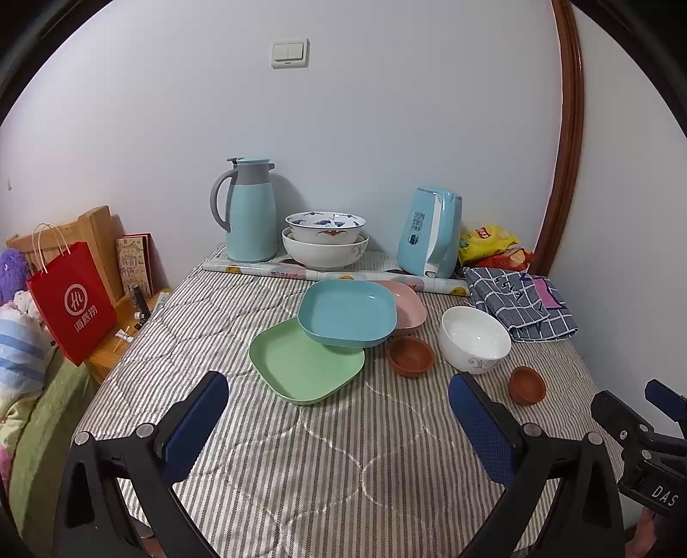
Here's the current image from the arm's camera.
Estimate the true distance between the pink plate at x=410, y=305 and the folded checked cloth at x=521, y=303. Measure in mm. 263 millimetres
Next: the blue thermos jug at x=249, y=213 or the striped table at x=322, y=472, which is closer to the camera? The striped table
What is the distance between the camera and the pink plate at x=410, y=305 (mm)? 486 millimetres
What's the depth of the folded checked cloth at x=521, y=303 in this frame (mm)? 476 millimetres
